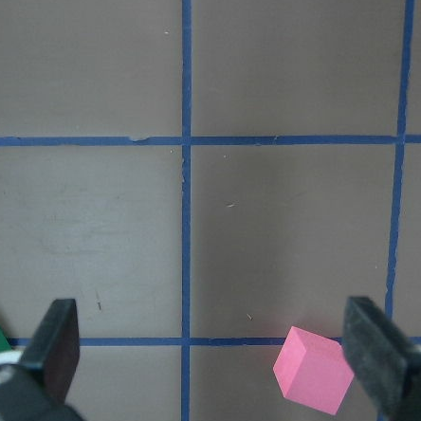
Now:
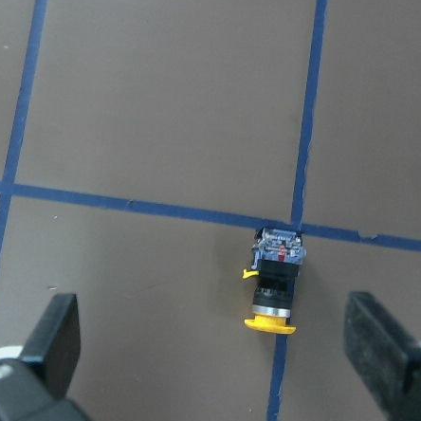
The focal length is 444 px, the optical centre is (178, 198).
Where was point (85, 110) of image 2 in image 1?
[234, 73]
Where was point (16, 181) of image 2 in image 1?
[192, 135]
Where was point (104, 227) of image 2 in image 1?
[260, 158]
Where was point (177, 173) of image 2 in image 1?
[309, 111]
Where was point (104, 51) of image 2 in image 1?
[241, 22]
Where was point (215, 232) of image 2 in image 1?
[341, 151]
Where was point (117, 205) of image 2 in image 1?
[267, 141]
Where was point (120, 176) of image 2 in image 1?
[267, 120]
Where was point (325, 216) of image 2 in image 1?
out of view
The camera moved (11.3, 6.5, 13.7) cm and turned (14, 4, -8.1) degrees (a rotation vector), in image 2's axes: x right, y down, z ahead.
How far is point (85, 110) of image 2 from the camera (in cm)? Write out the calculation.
Match in image 1: (234, 73)
Lens distortion: small
With the camera's turn undone = (234, 73) rotated by (-14, -4, 8.1) degrees = (210, 191)
Shift in x = 210 - 85 = 125 px
Pixels from centre = 210 - 178 = 32 px
Depth = (focal length * move right - pixels from centre * move ahead) / shift = (444 * 11.3 - 32 * 13.7) / 125 = (5017.2 - 438.4) / 125 = 4578.8 / 125 = 36.6 cm
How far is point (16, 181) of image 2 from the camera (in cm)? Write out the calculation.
Match in image 1: (192, 135)
Lens distortion: small
With the camera's turn undone = (192, 135) rotated by (-14, -4, 8.1) degrees = (162, 244)
Shift in x = 162 - 16 = 146 px
Pixels from centre = 162 - 178 = -16 px
Depth = (focal length * move right - pixels from centre * move ahead) / shift = (444 * 11.3 - (-16) * 13.7) / 146 = (5017.2 - (-219.2)) / 146 = 5236.4 / 146 = 35.9 cm
